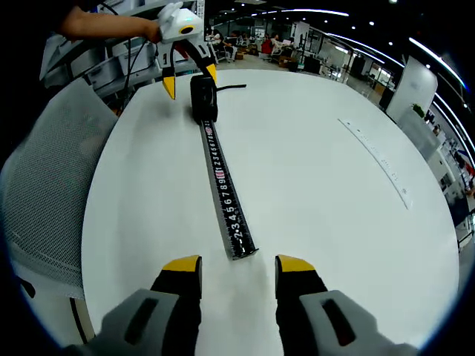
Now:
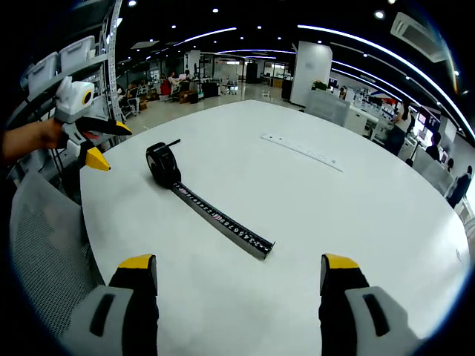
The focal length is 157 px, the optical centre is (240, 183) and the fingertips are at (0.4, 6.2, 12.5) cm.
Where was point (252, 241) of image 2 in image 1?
[235, 227]
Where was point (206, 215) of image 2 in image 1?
[210, 166]
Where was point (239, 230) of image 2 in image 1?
[231, 203]
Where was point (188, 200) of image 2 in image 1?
[205, 142]
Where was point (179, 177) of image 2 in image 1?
[215, 117]
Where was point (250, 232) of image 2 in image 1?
[241, 215]
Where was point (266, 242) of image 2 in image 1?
[250, 242]
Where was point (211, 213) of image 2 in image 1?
[215, 167]
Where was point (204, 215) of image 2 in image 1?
[209, 165]
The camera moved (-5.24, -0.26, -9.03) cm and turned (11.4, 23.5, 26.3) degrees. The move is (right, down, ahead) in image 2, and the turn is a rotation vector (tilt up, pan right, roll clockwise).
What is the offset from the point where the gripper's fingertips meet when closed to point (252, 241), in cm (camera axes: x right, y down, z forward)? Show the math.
Same point in image 1: (235, 227)
Lens distortion: small
Without the rotation = (235, 227) rotated by (-11.4, -23.5, -26.3) degrees = (197, 281)
Disparity in x = 197 - 252 = -55 px
Pixels from centre = 197 - 240 = -43 px
Depth = (focal length · move right - pixels from centre · move ahead) / disparity = (157 · (-5.24) - (-43) · (-9.03)) / (-55) = (-822.68 - 388.29) / (-55) = -1210.97 / (-55) = 22.0 cm
Right of the camera ≈ 1.8 cm
Down from the camera ≈ 8.6 cm
From the fingertips = (right, down, depth) - fingertips = (1.8, 8.6, 22.0) - (0.4, 6.2, 12.5) = (1.4, 2.4, 9.5) cm
Between the fingers? no
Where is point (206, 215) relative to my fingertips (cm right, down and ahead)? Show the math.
Same point in image 1: (210, 166)
Lens distortion: small
Without the rotation = (210, 166) rotated by (-11.4, -23.5, -26.3) degrees = (137, 231)
Disparity in x = 137 - 206 = -69 px
Pixels from centre = 137 - 240 = -103 px
Depth = (focal length · move right - pixels from centre · move ahead) / disparity = (157 · (-5.24) - (-103) · (-9.03)) / (-69) = (-822.68 - 930.09) / (-69) = -1752.77 / (-69) = 25.4 cm
Right of the camera ≈ -5.7 cm
Down from the camera ≈ 5.4 cm
From the fingertips = (right, down, depth) - fingertips = (-5.7, 5.4, 25.4) - (0.4, 6.2, 12.5) = (-6.1, -0.8, 12.9) cm
Between the fingers? no
